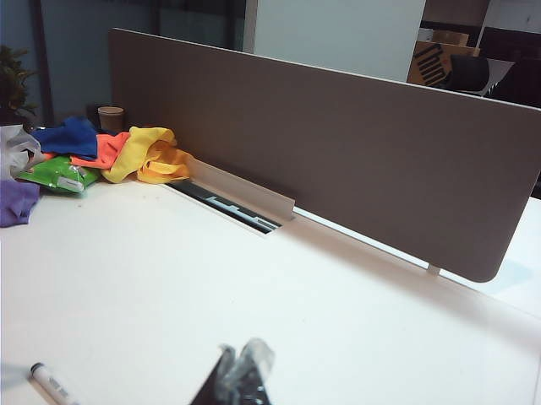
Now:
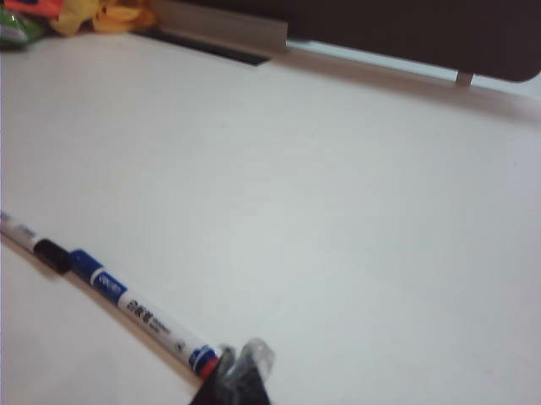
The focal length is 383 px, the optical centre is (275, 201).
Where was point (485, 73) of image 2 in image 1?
[450, 270]
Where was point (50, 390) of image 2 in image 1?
out of view
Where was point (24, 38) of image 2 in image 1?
[81, 187]
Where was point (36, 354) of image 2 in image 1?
out of view
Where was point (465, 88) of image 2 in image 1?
[434, 277]
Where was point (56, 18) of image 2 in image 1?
[108, 170]
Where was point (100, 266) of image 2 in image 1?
out of view
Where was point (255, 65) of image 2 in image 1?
[265, 233]
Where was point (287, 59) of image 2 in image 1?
[292, 227]
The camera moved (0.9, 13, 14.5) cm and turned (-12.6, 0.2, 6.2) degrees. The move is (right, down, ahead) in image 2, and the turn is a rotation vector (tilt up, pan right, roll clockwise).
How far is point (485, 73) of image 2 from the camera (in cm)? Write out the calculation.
Match in image 1: (450, 270)
Lens distortion: small
Corrected for the turn = (450, 270) rotated by (12.6, -0.2, -6.2) degrees = (449, 166)
Disparity in y = 166 − 73 = 93 px
Pixels from centre = 166 − 201 = -35 px
Depth = (focal length × move down − pixels from centre × move ahead) / disparity = (383 × 13 − (-35) × 14.5) / 93 = (4979 − (-507.5)) / 93 = 5486.5 / 93 = 59.0 cm
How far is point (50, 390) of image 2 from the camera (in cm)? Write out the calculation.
Match in image 1: out of view, so can't triangulate
Estimated depth ≈ 21.9 cm
